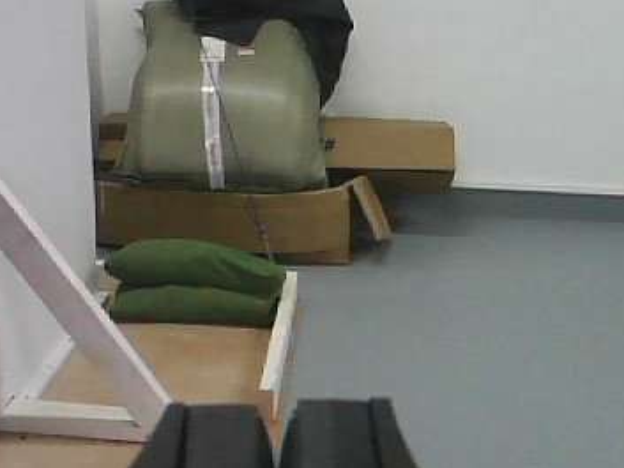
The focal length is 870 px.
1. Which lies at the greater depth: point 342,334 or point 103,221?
point 103,221
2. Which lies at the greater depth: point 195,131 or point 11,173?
point 195,131
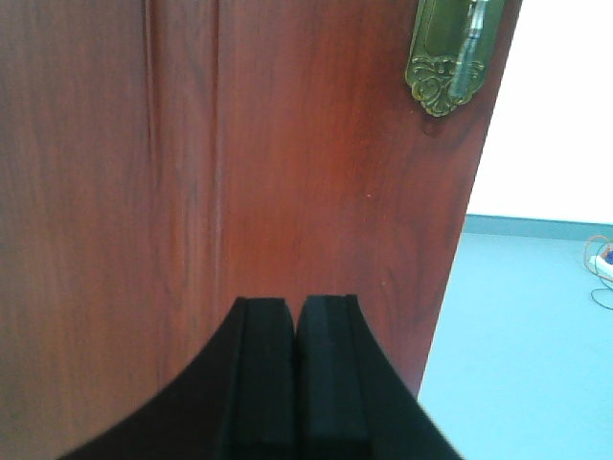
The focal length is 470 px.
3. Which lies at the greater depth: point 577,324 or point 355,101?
point 577,324
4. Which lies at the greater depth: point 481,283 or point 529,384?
point 481,283
